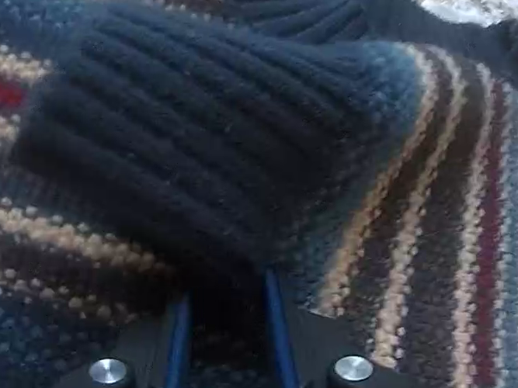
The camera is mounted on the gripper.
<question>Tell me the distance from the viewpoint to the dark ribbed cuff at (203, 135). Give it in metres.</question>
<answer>Roughly 0.113 metres.</answer>
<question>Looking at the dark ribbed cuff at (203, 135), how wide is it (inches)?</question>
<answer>My estimate is 3.0 inches.</answer>
